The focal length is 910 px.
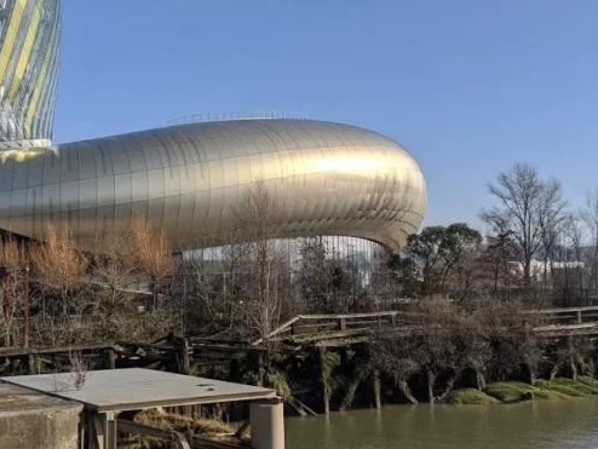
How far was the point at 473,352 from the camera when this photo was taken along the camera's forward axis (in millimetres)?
30924

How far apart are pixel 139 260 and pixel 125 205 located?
540cm

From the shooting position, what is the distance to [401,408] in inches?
1132

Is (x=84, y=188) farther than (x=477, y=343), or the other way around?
(x=84, y=188)

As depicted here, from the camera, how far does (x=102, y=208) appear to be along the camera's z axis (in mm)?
39485

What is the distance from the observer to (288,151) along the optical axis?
4371 centimetres

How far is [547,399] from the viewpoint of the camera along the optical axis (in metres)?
30.6

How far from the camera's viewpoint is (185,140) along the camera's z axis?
138ft

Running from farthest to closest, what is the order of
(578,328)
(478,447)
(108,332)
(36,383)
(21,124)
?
1. (21,124)
2. (578,328)
3. (108,332)
4. (478,447)
5. (36,383)

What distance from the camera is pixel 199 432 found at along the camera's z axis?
57.3 feet

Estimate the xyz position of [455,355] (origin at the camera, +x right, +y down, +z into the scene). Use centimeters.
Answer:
(512, 426, 3077)

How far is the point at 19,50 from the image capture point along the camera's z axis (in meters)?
54.7

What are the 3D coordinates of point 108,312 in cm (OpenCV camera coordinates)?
(-644, 297, 3083)

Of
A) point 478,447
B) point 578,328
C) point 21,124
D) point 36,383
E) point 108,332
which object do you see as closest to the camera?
point 36,383

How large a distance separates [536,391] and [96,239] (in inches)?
750

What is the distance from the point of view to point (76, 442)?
41.2 ft

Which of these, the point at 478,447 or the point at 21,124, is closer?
the point at 478,447

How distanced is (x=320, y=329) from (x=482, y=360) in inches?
214

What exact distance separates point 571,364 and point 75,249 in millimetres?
19369

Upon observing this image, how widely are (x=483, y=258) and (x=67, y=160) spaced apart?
70.7 feet

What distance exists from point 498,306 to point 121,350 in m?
15.0

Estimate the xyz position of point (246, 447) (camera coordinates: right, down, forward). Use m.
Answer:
(-0.83, 3.45, 14.48)

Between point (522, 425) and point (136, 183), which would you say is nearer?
point (522, 425)
